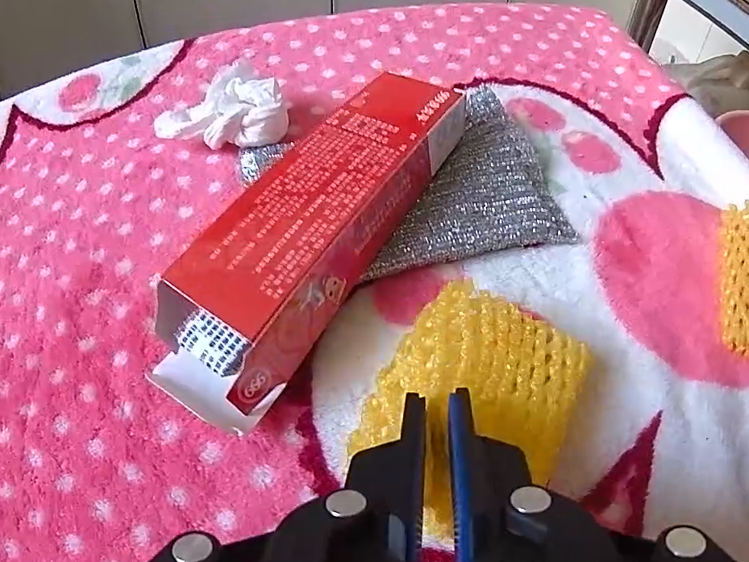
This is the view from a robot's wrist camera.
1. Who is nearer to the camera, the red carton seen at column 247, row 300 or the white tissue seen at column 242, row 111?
red carton
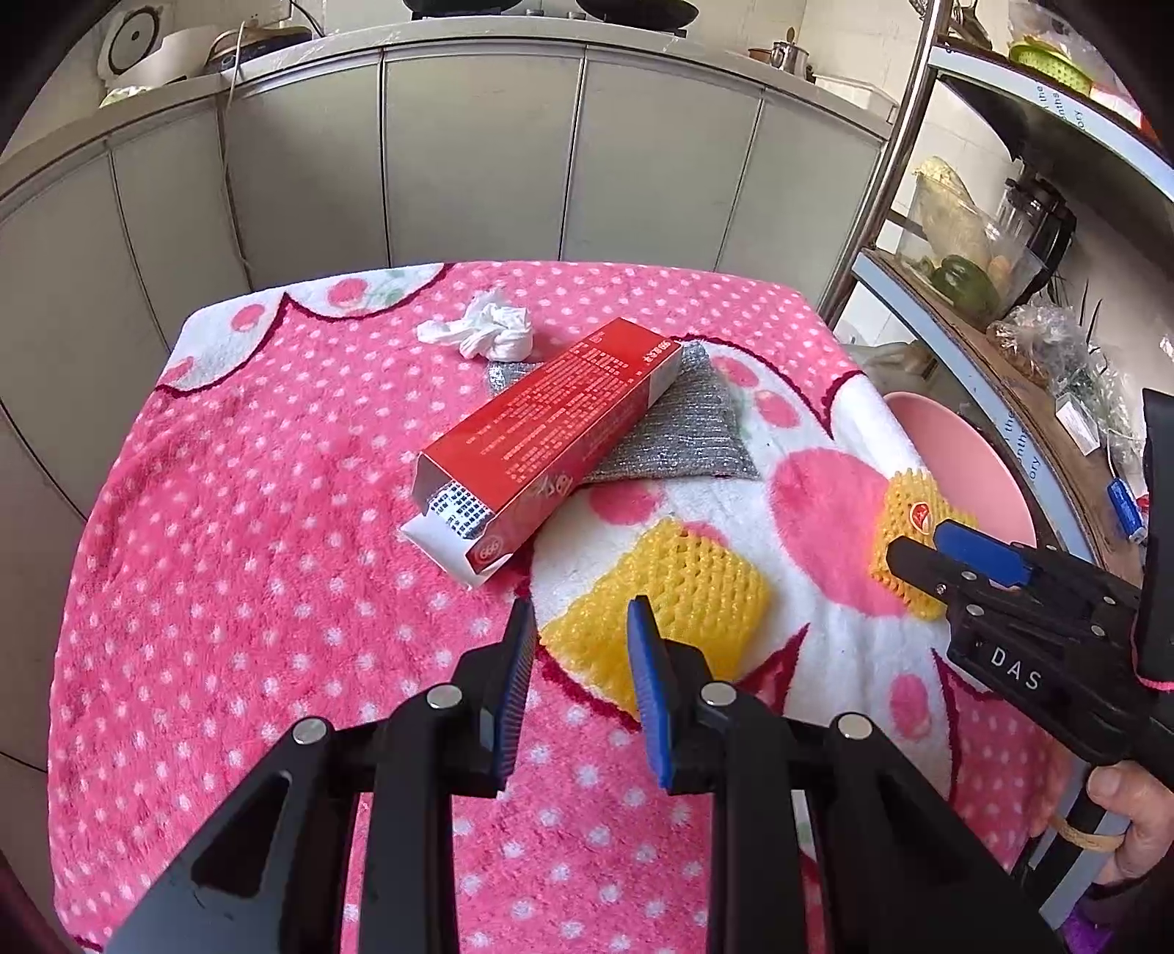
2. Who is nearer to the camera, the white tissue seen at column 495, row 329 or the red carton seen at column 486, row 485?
red carton
